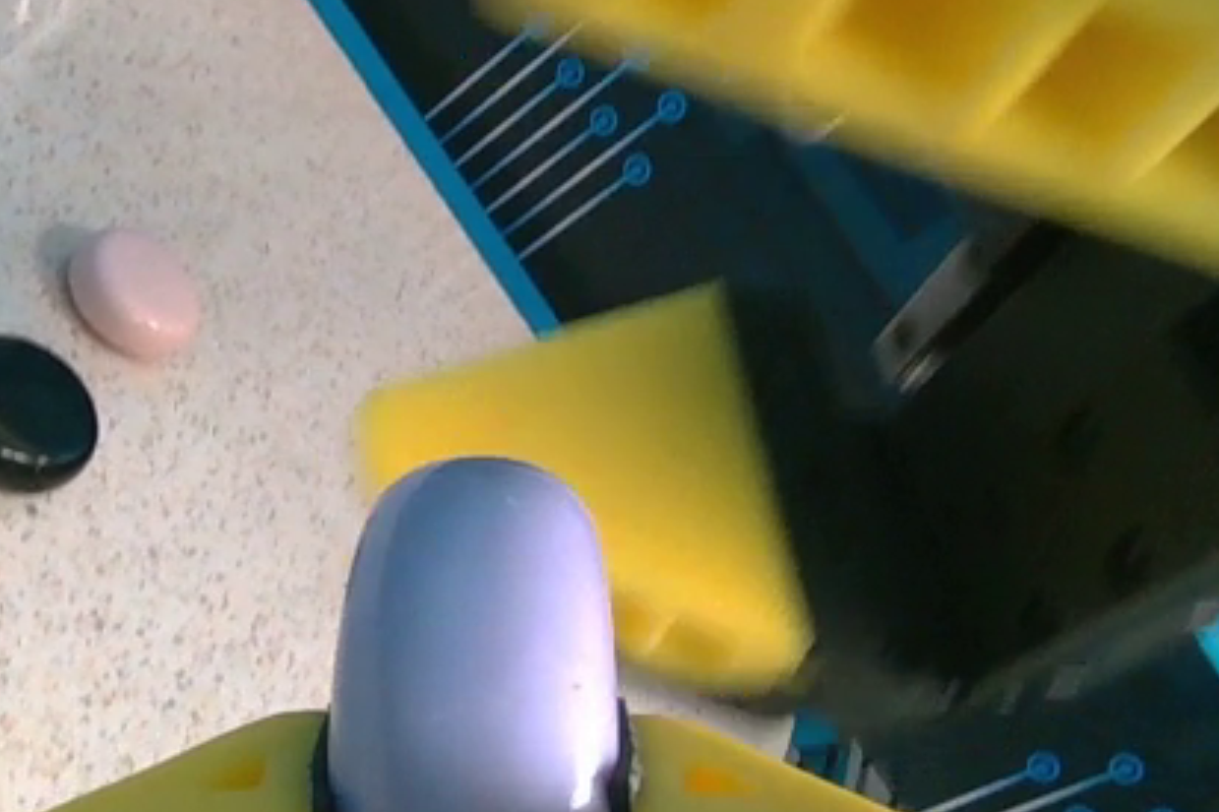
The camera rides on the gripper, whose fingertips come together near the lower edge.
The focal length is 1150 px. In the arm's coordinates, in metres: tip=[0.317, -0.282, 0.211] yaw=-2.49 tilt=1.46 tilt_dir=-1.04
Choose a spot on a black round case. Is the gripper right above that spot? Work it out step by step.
Black round case: pixel (10, 411)
Where the gripper would land: below the image
Gap right in the image ≈ -0.005 m
Gap up in the image ≈ 0.193 m
Image right, in the arm's axes = (cos(yaw), sin(yaw)) = (cos(-2.49), sin(-2.49)) = (-0.795, -0.606)
Image up, in the arm's axes = (-sin(yaw), cos(yaw)) = (0.606, -0.795)
Move = gap right · image right + gap up · image up = -0.005 · (-0.795, -0.606) + 0.193 · (0.606, -0.795) = (0.121, -0.150) m
Goal = tip + move = (0.317, -0.282) + (0.121, -0.150) = (0.438, -0.432) m
Distance to move = √(0.121² + (-0.150)²) = 0.193 m
Lined up (within 0.02 m)? 0.193 ≥ 0.02, so no
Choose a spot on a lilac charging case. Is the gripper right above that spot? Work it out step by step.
Lilac charging case: pixel (473, 721)
Where the gripper would land: below the image
Gap right in the image ≈ -0.015 m
Gap up in the image ≈ -0.010 m (measured parallel to the ground, though from here the point appears above the landing spot)
Image right, in the arm's axes = (cos(yaw), sin(yaw)) = (cos(-2.49), sin(-2.49)) = (-0.795, -0.606)
Image up, in the arm's axes = (-sin(yaw), cos(yaw)) = (0.606, -0.795)
Move = gap right · image right + gap up · image up = -0.015 · (-0.795, -0.606) + (-0.010) · (0.606, -0.795) = (0.006, 0.017) m
Goal = tip + move = (0.317, -0.282) + (0.006, 0.017) = (0.323, -0.265) m
Distance to move = √(0.006² + 0.017²) = 0.018 m
Lined up (within 0.02 m)? 0.018 < 0.02, so yes
